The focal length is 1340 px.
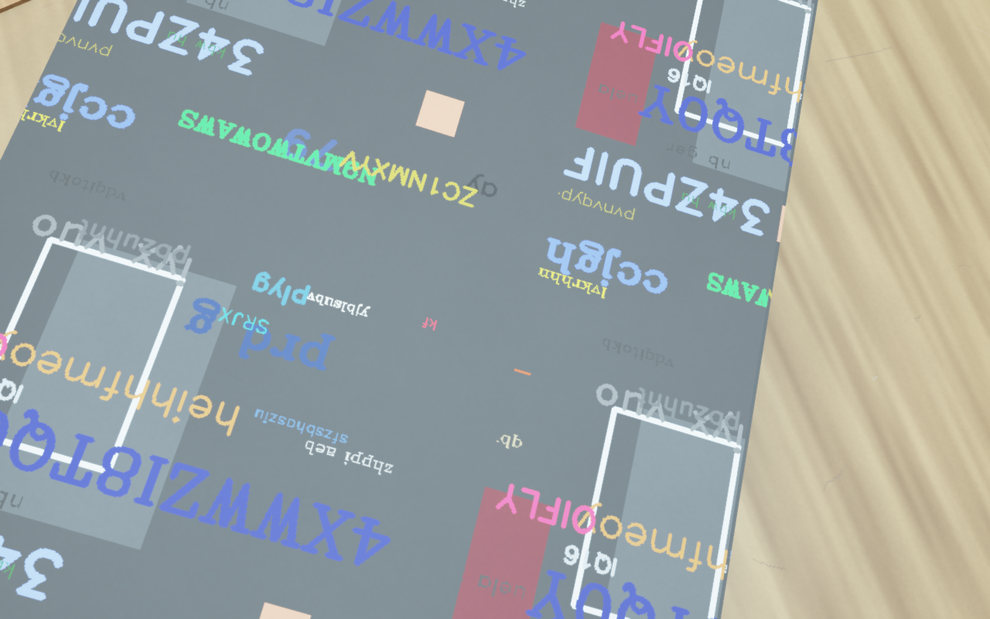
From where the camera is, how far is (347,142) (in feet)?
0.85

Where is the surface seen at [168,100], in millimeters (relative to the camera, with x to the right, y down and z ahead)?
(-62, -40, 254)

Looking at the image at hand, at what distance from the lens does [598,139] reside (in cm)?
26.9

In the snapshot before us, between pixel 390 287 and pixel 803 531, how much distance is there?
9.8cm

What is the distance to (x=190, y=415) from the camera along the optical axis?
9.04 inches

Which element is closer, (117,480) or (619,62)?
(117,480)

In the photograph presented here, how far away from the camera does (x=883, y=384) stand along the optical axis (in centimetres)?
28.8

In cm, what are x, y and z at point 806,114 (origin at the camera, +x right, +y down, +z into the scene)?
(7.3, -4.6, 31.4)

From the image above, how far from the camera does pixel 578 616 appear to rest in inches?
8.99

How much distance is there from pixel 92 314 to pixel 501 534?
0.266 ft

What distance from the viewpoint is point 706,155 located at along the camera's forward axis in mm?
273

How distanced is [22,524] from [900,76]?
0.23 m

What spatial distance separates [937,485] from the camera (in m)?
0.28

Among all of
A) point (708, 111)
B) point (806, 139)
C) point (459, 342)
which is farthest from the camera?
point (806, 139)

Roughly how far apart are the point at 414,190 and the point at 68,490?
3.32 inches

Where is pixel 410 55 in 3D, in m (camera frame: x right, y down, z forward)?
(-0.017, -0.051, 0.269)

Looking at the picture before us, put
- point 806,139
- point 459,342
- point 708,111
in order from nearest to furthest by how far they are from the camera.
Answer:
point 459,342 → point 708,111 → point 806,139

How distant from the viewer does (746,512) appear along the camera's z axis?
0.884 ft

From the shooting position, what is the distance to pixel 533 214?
0.26 m

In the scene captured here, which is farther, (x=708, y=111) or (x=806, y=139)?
(x=806, y=139)

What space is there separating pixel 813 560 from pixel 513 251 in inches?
3.43

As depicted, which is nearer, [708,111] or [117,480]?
[117,480]
